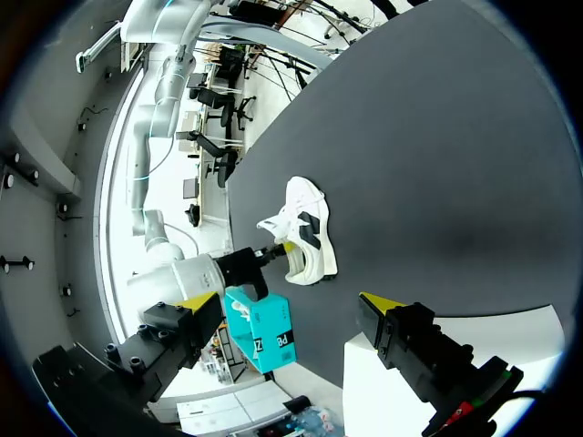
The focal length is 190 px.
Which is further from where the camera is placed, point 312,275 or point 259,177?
point 259,177

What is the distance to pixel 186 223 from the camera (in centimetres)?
305.3

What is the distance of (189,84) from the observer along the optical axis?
10.006 ft

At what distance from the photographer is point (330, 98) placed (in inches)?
17.40

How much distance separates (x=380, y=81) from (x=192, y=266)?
0.541m

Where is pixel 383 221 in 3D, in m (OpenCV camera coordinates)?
(0.189, -0.003, 0.353)

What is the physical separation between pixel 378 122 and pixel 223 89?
166.55 inches

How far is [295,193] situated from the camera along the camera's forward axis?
1.620 feet

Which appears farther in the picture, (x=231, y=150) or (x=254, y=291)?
(x=231, y=150)

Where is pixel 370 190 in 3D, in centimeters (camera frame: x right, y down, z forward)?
(17.0, -6.9, 37.6)

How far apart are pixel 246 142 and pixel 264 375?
4.239 m

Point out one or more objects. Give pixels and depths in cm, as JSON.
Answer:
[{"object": "white box", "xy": [364, 378], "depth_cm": 21.7}, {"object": "shoebox", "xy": [264, 330], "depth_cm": 59.3}, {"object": "shoe", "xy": [305, 238], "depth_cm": 44.0}]

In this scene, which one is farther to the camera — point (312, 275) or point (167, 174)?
point (167, 174)

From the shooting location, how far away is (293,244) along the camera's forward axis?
45.6 cm

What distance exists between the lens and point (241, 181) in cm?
101.5

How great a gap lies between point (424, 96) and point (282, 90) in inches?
90.78

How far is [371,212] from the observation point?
1.240ft

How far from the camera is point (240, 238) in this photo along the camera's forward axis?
105.2 cm
